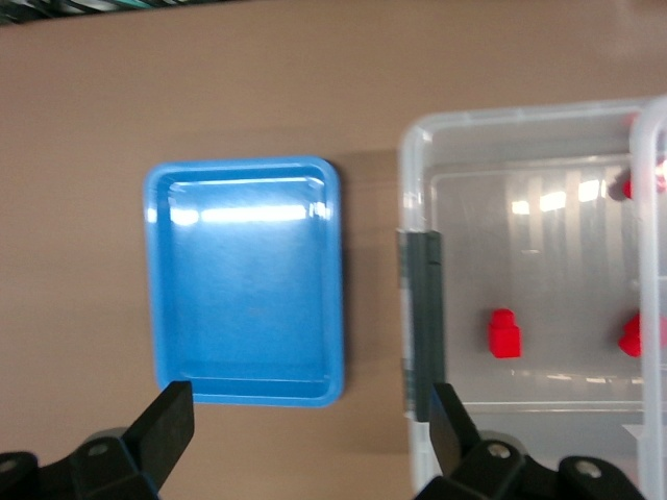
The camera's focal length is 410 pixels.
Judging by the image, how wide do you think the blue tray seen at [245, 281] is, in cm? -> 27.1 centimeters.
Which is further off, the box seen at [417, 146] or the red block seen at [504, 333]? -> The red block.
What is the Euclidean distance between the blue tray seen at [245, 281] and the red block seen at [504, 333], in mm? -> 348 millimeters.
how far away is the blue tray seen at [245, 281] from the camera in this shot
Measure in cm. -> 56.9 centimeters.
